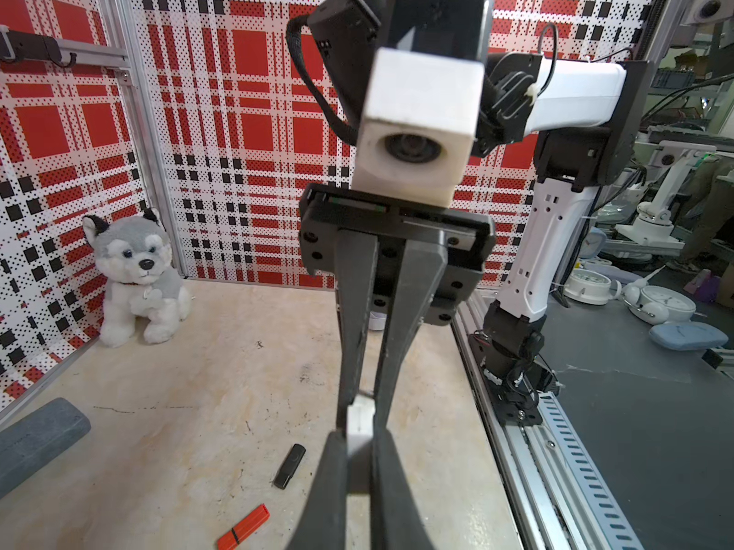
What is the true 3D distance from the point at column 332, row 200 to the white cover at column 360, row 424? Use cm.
That's roughly 10.2cm.
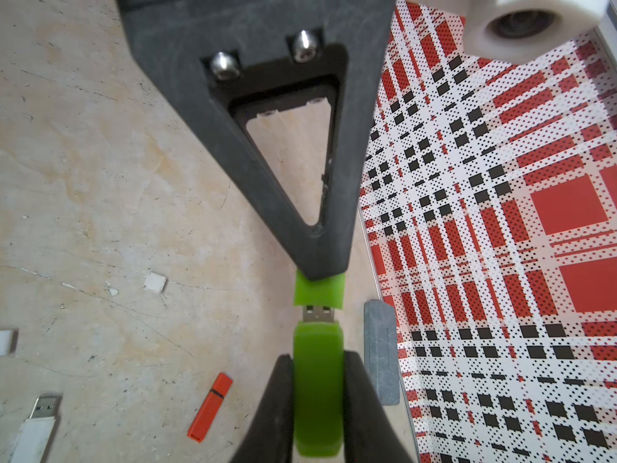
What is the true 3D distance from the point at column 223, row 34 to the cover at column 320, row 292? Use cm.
That's roughly 7.5cm.
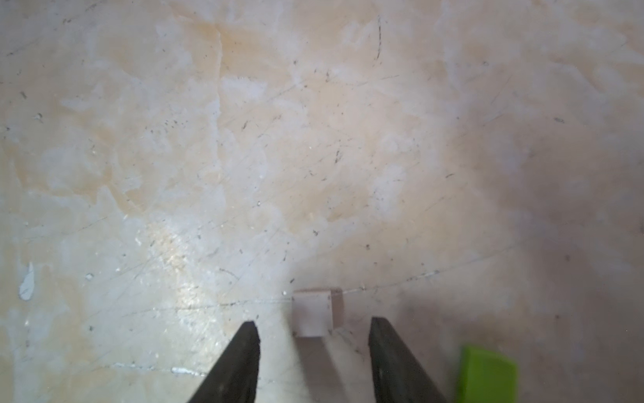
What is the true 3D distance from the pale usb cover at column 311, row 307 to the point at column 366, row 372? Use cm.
That's roughly 3.4cm.
